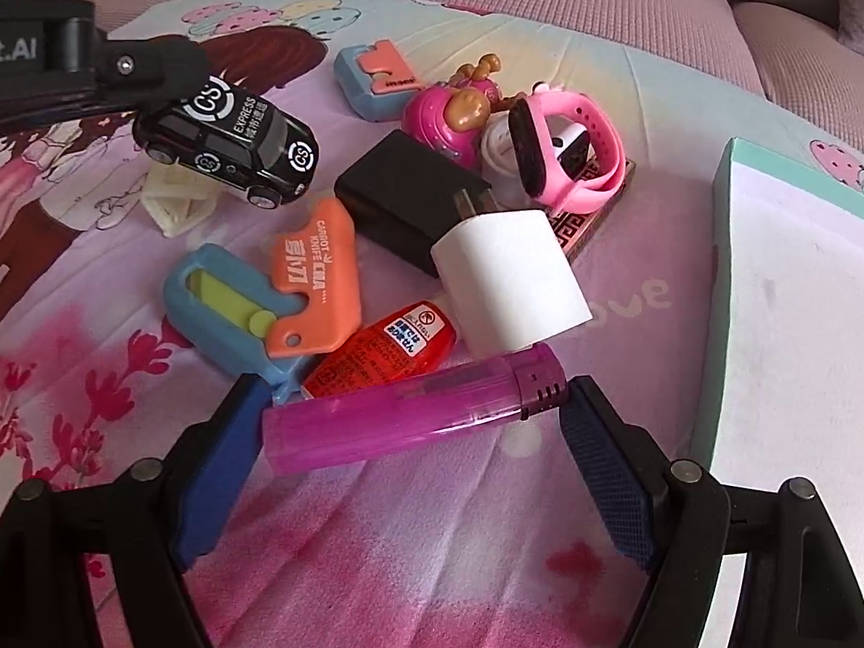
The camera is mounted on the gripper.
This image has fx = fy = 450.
After the wrist spins the camera half a turn around its viewing axis, where would the purple lighter be relative to the car: left or right? Left.
On a centred gripper, which side is a bumper pad against the car least needed, right or left? Right.
Scanning this photo from bottom to top, which of the purple lighter or the car do you reach last? The car.
Working up from the photo's lower edge, would the car be met sooner than the purple lighter? No.
